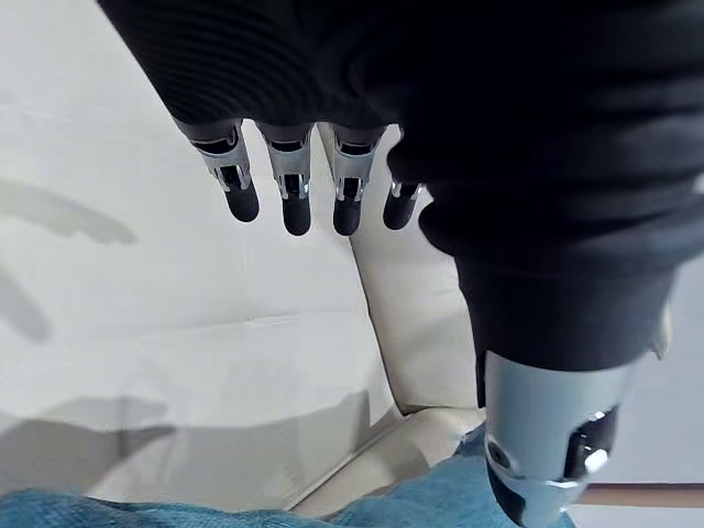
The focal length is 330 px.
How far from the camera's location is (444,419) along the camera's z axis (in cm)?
50.5

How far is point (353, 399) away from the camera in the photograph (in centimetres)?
48.3

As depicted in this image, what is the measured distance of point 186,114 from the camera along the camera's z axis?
0.305 ft

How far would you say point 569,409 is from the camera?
66mm

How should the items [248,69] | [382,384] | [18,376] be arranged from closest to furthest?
[248,69] < [18,376] < [382,384]

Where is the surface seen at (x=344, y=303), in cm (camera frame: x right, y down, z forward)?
(-2.6, 4.6, 53.4)

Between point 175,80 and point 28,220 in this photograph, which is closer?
point 175,80

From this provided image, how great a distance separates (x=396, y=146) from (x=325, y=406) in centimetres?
41.8

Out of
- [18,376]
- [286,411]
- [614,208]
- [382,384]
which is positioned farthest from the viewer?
[382,384]

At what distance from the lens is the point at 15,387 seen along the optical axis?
0.635 feet

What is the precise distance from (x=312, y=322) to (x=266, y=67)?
0.41 m

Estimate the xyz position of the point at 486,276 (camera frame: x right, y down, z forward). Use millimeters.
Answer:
(23, 0, 61)

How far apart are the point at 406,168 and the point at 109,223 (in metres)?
0.29

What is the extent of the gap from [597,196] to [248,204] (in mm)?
155

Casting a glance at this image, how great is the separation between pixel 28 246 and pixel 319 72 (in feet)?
0.85

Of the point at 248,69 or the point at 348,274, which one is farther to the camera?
the point at 348,274

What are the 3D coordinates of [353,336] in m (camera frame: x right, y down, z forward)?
(-0.012, 0.098, 0.529)

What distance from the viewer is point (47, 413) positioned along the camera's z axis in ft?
0.66

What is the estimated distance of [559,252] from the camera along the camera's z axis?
0.05 meters

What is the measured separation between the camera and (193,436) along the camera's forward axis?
27.4 cm

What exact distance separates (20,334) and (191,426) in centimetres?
13.4

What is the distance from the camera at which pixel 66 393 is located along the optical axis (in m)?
0.21

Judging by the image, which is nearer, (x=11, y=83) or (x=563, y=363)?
(x=563, y=363)
